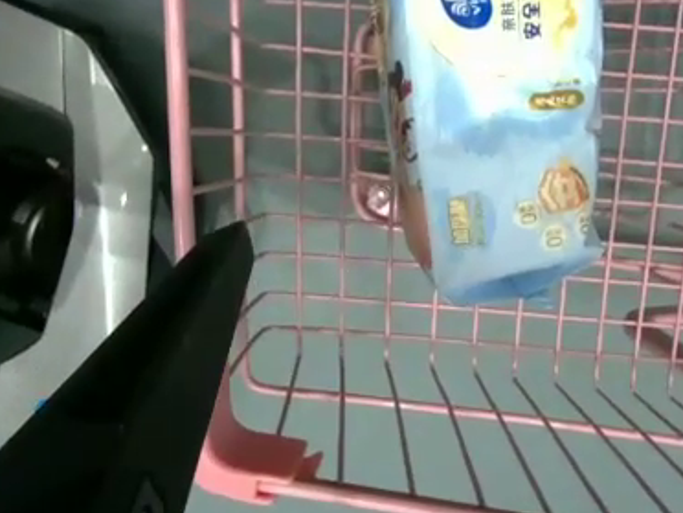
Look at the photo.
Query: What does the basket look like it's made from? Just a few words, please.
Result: Coated metal wire
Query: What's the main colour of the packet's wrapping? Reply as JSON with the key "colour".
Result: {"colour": "light blue"}
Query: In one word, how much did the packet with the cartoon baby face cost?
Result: Unknown
Query: Compute the depth of the spot seen at (116, 184) in camera coordinates. Roughly is fine. Answer in a sentence.
Result: Its depth is about 761 millimetres.
